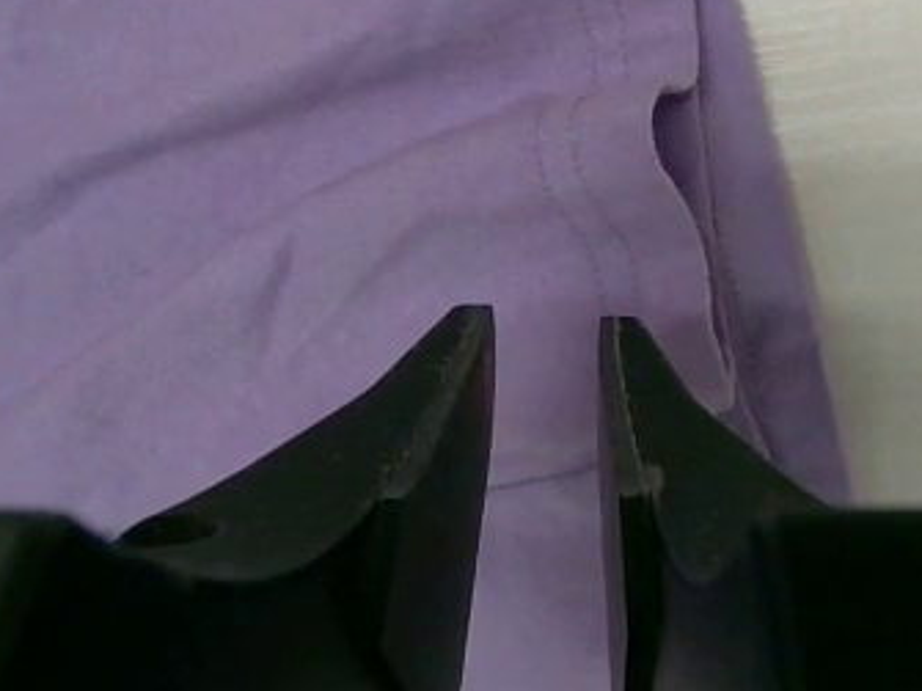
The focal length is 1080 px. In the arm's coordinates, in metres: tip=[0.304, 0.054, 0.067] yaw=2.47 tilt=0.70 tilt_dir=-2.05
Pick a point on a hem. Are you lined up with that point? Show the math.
Hem: at (628, 42)
Where the gripper would land, going straight down: (596, 261)
Gap right in the picture ≈ 0.005 m
Gap up in the picture ≈ 0.040 m
Picture right, in the arm's axes = (cos(yaw), sin(yaw)) = (cos(2.47), sin(2.47)) = (-0.783, 0.622)
Picture up, in the arm's axes = (-sin(yaw), cos(yaw)) = (-0.622, -0.783)
Move = gap right × picture right + gap up × picture up = 0.005 × (-0.783, 0.622) + 0.040 × (-0.622, -0.783) = (-0.029, -0.028) m
Goal = tip + move = (0.304, 0.054) + (-0.029, -0.028) = (0.275, 0.026) m
Length of the move = √((-0.029)² + (-0.028)²) = 0.040 m
Lined up (within 0.02 m)? 0.040 ≥ 0.02, so no
